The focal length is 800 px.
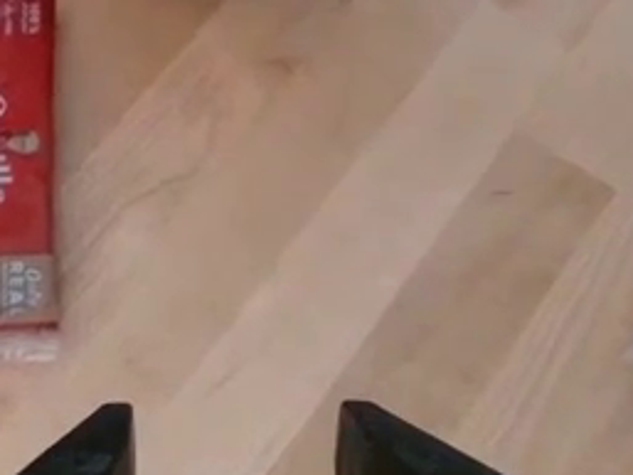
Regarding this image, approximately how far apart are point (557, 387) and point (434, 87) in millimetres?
138

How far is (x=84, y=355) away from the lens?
305 mm

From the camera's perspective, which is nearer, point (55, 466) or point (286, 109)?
point (55, 466)

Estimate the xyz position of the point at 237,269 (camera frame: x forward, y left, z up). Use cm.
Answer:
(32.7, 3.3, -1.3)

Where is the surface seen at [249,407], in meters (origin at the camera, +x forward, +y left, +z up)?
(0.306, 0.026, -0.066)

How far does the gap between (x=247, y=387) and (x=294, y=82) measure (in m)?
0.139

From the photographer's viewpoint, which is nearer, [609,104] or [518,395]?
[518,395]

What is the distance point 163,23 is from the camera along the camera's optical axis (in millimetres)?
367

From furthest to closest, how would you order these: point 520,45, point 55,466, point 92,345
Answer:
point 520,45, point 92,345, point 55,466

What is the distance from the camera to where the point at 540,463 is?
1.026 feet

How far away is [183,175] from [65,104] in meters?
0.063

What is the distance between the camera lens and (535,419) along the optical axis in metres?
0.319

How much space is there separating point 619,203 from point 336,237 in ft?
0.388

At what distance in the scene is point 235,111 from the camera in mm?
354

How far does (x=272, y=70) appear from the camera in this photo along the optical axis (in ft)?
1.195

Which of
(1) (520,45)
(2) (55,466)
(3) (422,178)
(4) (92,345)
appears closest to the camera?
(2) (55,466)

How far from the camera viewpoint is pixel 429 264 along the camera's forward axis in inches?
13.31

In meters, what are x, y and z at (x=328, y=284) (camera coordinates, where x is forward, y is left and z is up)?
(0.329, -0.004, -0.019)

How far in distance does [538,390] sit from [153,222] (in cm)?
16.6

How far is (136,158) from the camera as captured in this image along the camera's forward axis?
0.340m

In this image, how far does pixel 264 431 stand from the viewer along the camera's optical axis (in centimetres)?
30.3

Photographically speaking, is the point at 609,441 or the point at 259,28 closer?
the point at 609,441

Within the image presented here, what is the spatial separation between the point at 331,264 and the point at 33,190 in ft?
0.411
